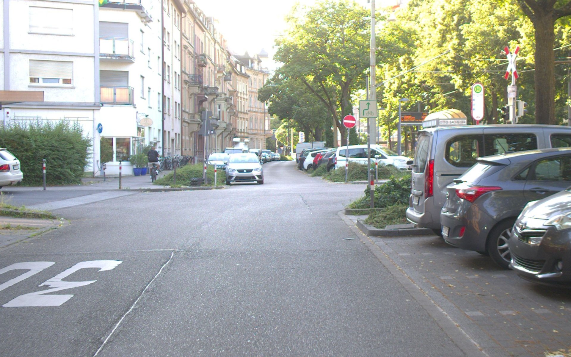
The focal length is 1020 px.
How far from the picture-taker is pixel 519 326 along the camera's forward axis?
902 cm

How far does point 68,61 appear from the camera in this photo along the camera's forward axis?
56963mm

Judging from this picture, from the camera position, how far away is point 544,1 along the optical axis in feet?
63.7

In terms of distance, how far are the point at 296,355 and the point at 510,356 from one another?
5.38ft

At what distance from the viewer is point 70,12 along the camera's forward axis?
56985 mm

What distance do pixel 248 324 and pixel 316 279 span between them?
3.16 metres

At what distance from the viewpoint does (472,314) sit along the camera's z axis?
31.4ft

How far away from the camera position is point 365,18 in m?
66.9

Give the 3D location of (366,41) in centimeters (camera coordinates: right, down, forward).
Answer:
(547, -872, 6712)

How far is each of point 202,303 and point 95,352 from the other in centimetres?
251

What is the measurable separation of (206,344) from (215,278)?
13.3 ft

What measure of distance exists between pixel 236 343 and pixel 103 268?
5480 mm

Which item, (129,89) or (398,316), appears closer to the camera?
(398,316)

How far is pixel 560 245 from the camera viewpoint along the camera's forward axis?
10.0 meters

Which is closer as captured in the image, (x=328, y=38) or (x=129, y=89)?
(x=129, y=89)

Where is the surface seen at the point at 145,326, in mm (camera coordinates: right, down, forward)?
(-1215, 1329, 8993)

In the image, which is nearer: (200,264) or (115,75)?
(200,264)

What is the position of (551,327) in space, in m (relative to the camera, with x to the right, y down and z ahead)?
(2.34, 1.32, 8.91)

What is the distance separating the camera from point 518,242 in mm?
10603

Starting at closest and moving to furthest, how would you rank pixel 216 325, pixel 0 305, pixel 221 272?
pixel 216 325 → pixel 0 305 → pixel 221 272

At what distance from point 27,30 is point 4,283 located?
45.5 meters

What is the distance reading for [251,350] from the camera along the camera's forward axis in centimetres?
795

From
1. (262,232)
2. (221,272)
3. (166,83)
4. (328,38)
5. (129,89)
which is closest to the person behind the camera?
(221,272)
